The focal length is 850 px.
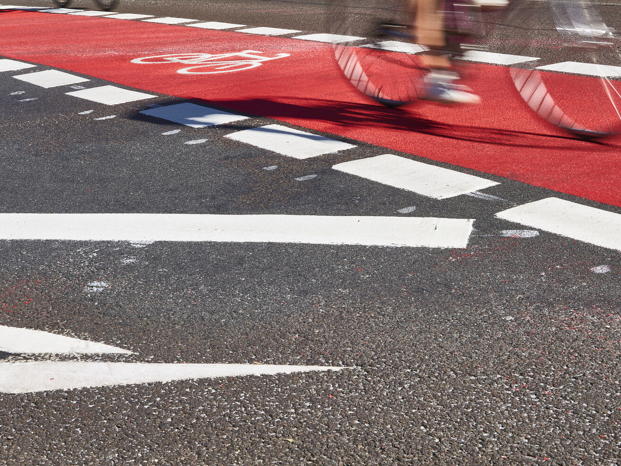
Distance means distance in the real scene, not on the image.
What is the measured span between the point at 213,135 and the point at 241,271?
7.80ft

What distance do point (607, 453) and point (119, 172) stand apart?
3.52m

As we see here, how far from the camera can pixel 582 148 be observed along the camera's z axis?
5349 millimetres

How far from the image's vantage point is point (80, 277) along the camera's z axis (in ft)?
12.1

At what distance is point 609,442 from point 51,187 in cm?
351

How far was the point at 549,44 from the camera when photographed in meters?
8.92

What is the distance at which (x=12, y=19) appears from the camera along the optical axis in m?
12.7

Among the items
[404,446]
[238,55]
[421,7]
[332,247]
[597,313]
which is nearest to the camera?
[404,446]

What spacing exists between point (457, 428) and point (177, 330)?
3.78ft

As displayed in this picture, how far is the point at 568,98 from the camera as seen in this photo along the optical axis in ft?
21.5

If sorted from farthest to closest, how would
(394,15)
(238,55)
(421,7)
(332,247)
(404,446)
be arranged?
(238,55) > (394,15) > (421,7) > (332,247) > (404,446)

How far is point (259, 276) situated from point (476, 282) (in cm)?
92

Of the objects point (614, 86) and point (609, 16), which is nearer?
point (614, 86)

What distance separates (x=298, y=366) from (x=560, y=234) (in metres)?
1.66

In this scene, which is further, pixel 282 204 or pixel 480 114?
pixel 480 114

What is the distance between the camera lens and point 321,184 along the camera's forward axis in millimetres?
4819

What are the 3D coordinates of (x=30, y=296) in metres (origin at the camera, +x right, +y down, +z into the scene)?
(-1.16, 0.26, 3.52)

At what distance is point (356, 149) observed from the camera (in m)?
5.47

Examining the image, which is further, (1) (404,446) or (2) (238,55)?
(2) (238,55)

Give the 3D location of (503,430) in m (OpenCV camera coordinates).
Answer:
(0.58, 0.59, 2.57)

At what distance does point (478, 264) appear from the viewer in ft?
12.1

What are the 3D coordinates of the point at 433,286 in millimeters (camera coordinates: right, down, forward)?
(503, 220, 3522)

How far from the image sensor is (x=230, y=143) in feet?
18.8
